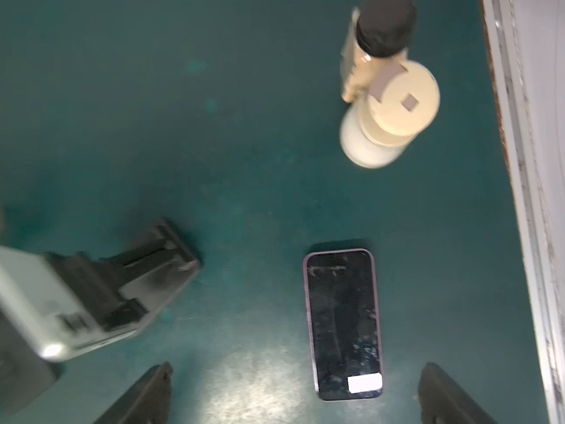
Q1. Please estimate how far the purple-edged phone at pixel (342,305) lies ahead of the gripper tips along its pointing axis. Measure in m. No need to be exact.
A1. 0.17

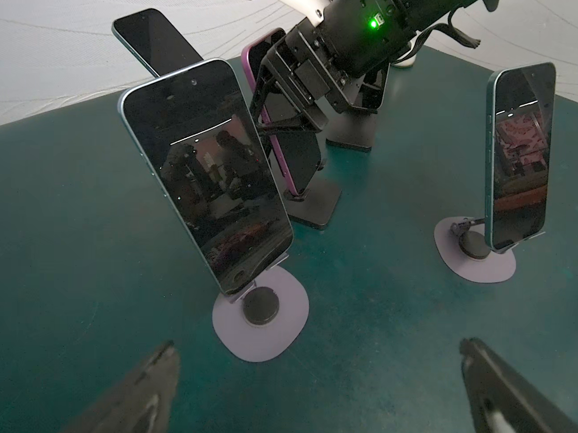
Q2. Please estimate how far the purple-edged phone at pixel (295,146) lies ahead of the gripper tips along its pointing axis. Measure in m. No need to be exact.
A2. 0.24

